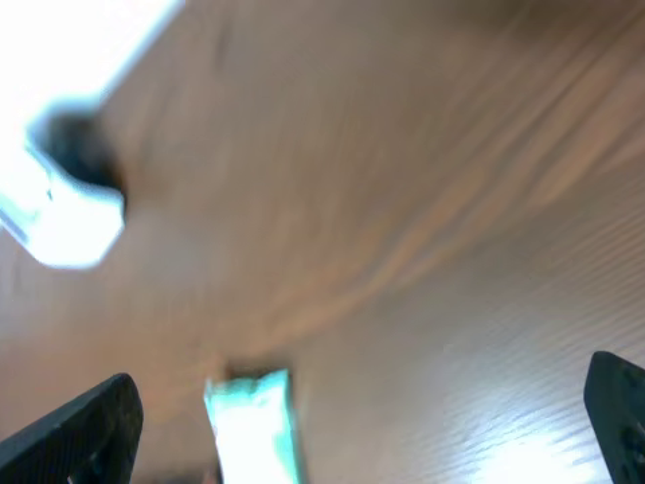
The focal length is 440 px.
**Roughly how far is point [160, 418] from point [131, 225] in the actual scene, in cm?**
roughly 20.7 cm

**What's the distance to point [131, 225] from the camera position, in cm?**
roughly 48.6 cm

**What is the depth value of point [437, 141], in cm?**
roughly 30.4 cm

**Depth reading at point [323, 215], in cm?**
roughly 35.6 cm

**Would you say point [410, 249] is behind point [59, 463], depth-wise, from the camera's view?**
yes

**Is point [160, 418] or point [16, 358] the nearer one?**
point [160, 418]

